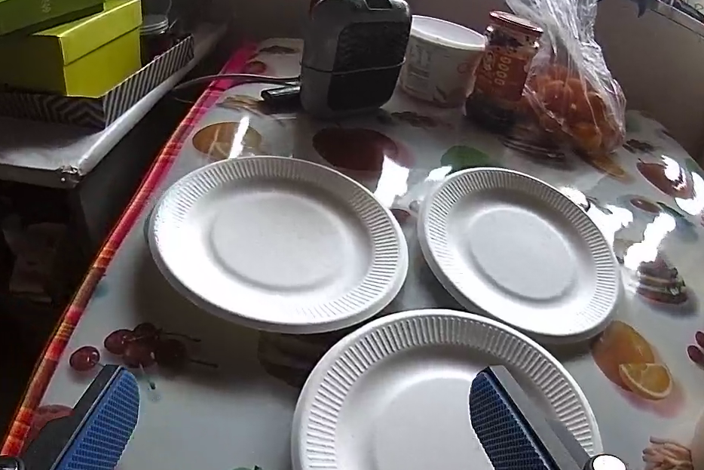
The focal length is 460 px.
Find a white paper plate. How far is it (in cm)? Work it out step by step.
Pixel: (275, 244)
Edge pixels: (152, 212), (405, 276)
Apparent size = sqrt((405 - 152)^2 + (276 - 212)^2) = 261 px
Real size ≈ 17.5 cm
Depth = focal length * real size / apparent size = 460 * 17.5 / 261 = 30.8 cm
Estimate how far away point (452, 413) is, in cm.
23.6
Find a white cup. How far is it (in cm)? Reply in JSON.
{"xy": [443, 50], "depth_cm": 48.5}
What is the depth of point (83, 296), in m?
0.278
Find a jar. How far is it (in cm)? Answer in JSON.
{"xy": [497, 98], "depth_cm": 48.1}
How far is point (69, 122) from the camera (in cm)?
44.6
